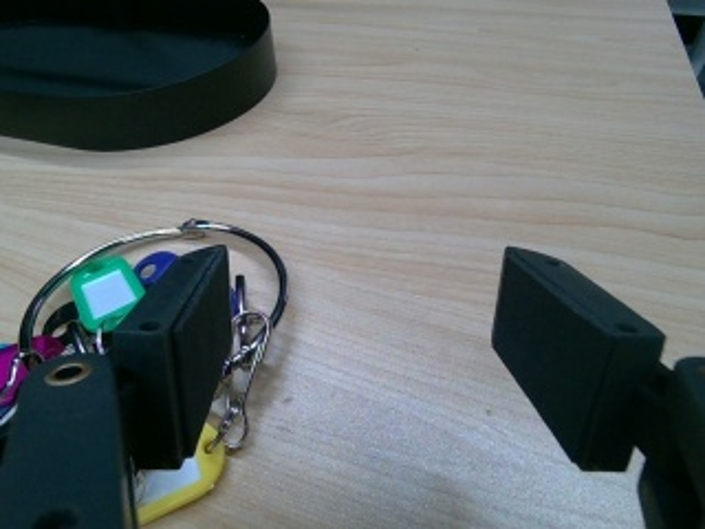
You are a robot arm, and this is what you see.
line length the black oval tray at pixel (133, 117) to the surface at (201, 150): 3.5 cm
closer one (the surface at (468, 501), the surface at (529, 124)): the surface at (468, 501)
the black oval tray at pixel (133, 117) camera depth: 22.6 cm
